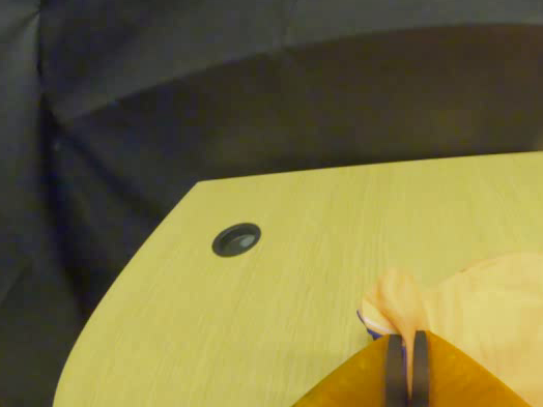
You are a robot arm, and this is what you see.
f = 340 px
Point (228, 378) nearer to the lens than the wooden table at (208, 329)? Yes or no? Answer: yes
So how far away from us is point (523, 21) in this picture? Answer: approx. 22.8 centimetres
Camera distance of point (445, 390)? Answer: approx. 8.0 centimetres
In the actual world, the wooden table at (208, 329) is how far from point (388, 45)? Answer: approx. 36.8 centimetres
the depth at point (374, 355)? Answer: approx. 11.3 centimetres
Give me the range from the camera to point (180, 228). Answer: approx. 41.4 centimetres
